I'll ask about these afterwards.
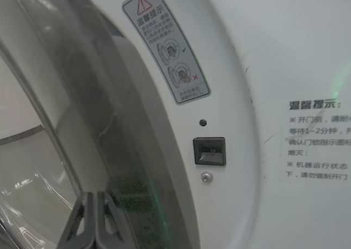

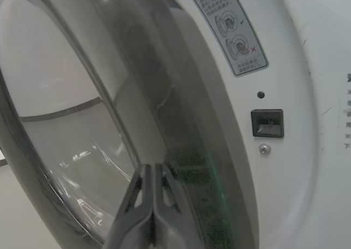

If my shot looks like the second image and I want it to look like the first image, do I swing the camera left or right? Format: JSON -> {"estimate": "right"}
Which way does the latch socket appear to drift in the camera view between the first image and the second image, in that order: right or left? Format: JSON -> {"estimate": "right"}
